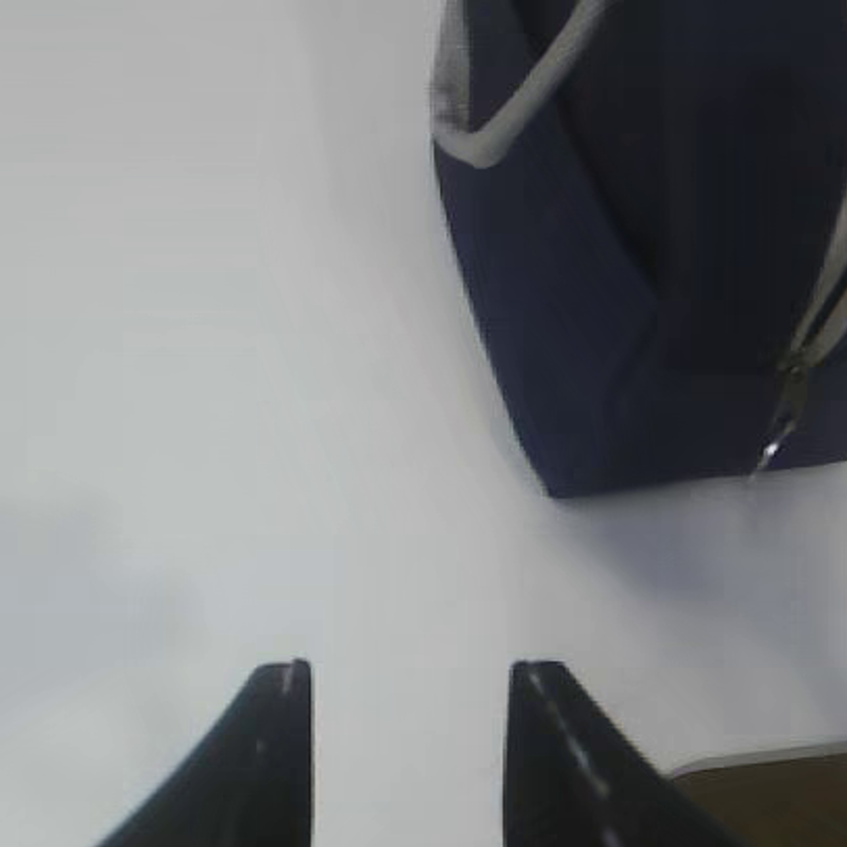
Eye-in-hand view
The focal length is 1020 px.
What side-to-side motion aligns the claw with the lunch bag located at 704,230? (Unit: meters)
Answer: Estimate: 0.087 m right.
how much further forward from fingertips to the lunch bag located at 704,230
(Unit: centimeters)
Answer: About 20.3 cm, forward only.
